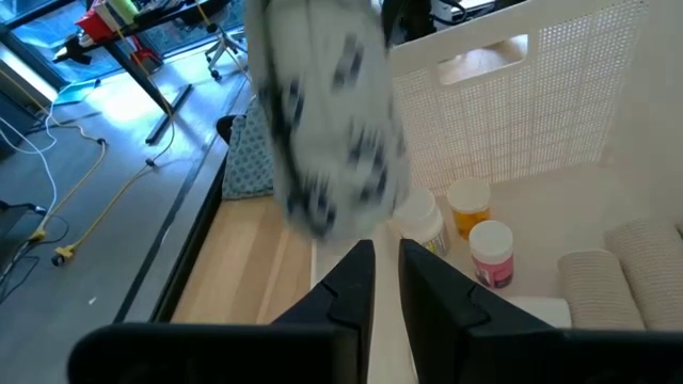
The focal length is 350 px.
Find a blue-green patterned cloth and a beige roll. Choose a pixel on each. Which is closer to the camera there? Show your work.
Blue-green patterned cloth: pixel (248, 180), depth: about 59.0 cm
Beige roll: pixel (596, 291), depth: about 28.9 cm
Comparison: 28.9 < 59.0
Closer: beige roll
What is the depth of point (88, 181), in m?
2.738
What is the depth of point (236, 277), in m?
0.499
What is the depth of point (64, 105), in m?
4.086
